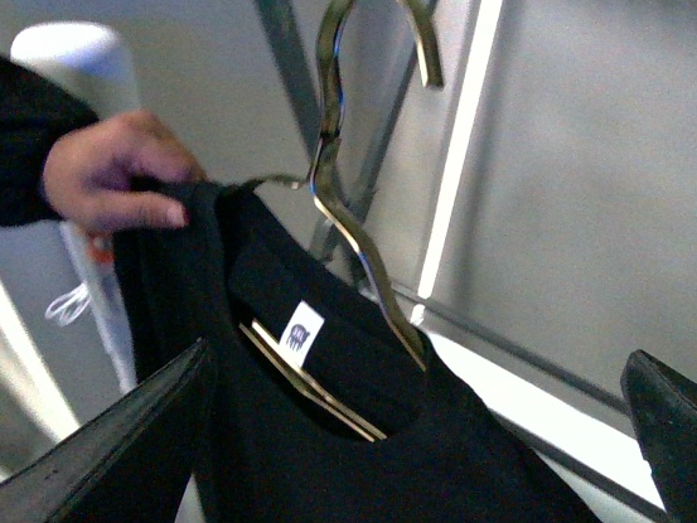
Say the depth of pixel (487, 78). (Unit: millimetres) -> 1022 mm
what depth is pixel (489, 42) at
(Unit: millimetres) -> 959 mm
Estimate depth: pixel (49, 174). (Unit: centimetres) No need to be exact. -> 35 cm
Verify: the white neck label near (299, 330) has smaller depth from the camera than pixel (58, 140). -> yep
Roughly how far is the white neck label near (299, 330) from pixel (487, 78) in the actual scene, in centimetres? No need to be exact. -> 91 cm
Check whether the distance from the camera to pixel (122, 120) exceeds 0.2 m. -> yep
